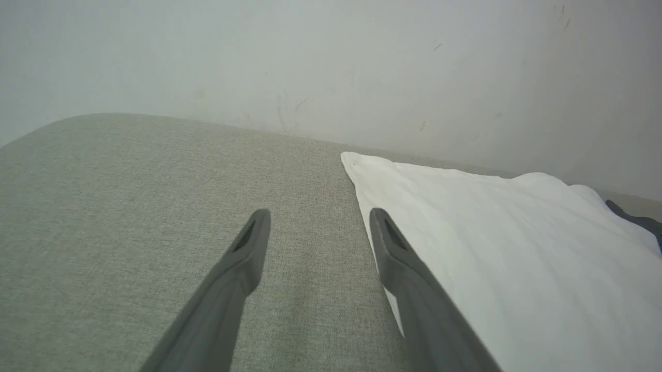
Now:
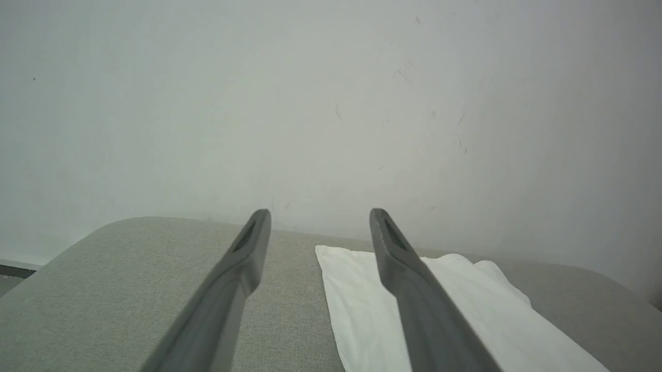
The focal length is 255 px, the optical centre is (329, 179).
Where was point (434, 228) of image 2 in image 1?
[489, 144]
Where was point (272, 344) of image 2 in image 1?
[276, 300]
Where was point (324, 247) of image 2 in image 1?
[354, 154]
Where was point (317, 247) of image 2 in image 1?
[344, 154]
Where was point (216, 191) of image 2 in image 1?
[204, 86]
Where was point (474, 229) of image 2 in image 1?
[540, 147]
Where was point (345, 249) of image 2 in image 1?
[384, 159]
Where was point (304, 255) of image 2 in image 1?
[326, 164]
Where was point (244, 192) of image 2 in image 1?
[240, 87]
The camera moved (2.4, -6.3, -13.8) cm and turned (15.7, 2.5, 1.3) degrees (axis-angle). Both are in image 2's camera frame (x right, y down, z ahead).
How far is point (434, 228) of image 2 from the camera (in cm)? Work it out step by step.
Match in image 1: (489, 144)
Lens distortion: small
Corrected for the turn = (489, 144) rotated by (-15.7, -2.5, -1.3) degrees = (474, 211)
Shift in x = 474 - 434 = 40 px
Pixels from centre = 474 - 329 = 145 px
Depth = (focal length * move right - pixels from centre * move ahead) / shift = (255 * 2.4 - 145 * (-13.8)) / 40 = (612 - (-2001)) / 40 = 2613 / 40 = 65.3 cm
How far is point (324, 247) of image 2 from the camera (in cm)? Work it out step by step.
Match in image 1: (354, 154)
Lens distortion: small
Corrected for the turn = (354, 154) rotated by (-15.7, -2.5, -1.3) degrees = (343, 224)
Shift in y = 224 - 247 = -23 px
Pixels from centre = 224 - 179 = 45 px
Depth = (focal length * move down - pixels from centre * move ahead) / shift = (255 * (-6.3) - 45 * (-13.8)) / (-23) = (-1606.5 - (-621)) / (-23) = -985.5 / (-23) = 42.8 cm
